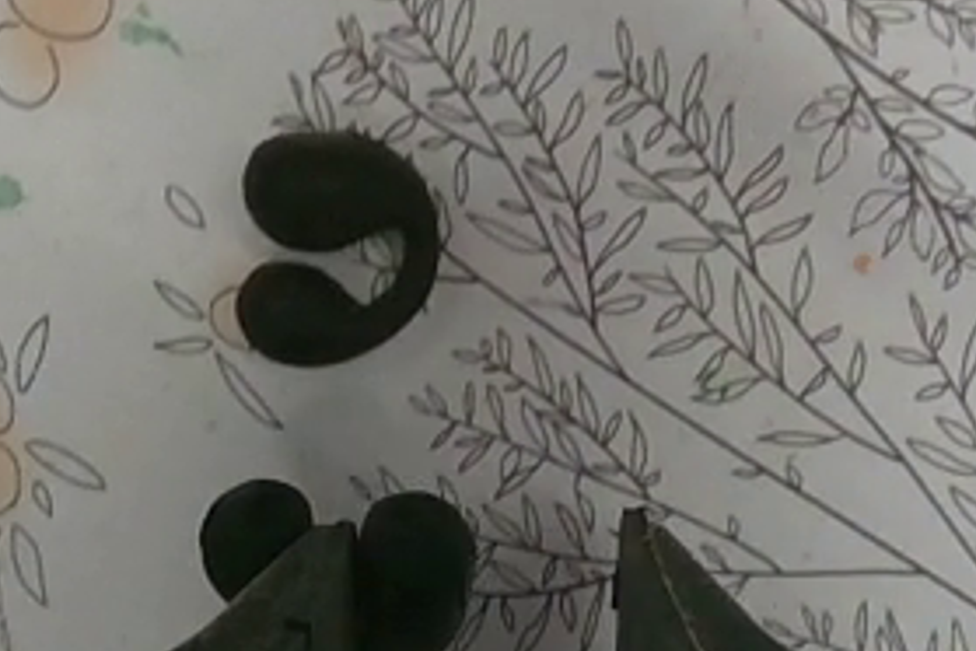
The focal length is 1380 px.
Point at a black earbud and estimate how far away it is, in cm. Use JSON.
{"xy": [323, 190], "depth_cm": 15.4}
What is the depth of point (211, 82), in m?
0.159
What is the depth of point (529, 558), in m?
0.167
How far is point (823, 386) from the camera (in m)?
0.158
